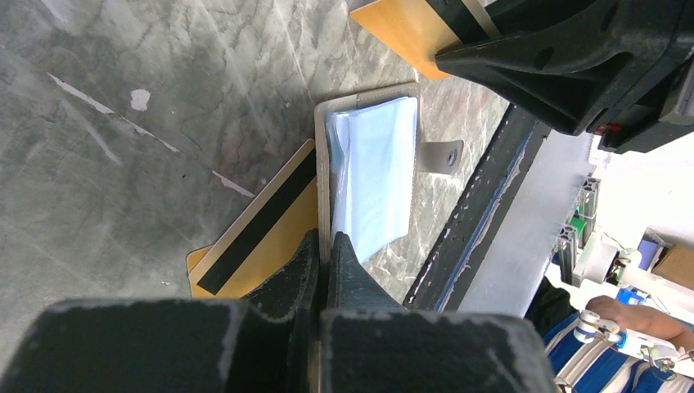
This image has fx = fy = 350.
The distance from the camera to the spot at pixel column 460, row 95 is 265 millimeters.
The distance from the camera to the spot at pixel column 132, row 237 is 130 millimeters.
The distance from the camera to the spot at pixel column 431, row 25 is 174 millimeters.
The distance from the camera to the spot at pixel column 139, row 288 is 138 millimeters.
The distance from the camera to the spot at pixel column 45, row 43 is 97 millimeters.
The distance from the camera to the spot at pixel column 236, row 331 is 34 millimeters.
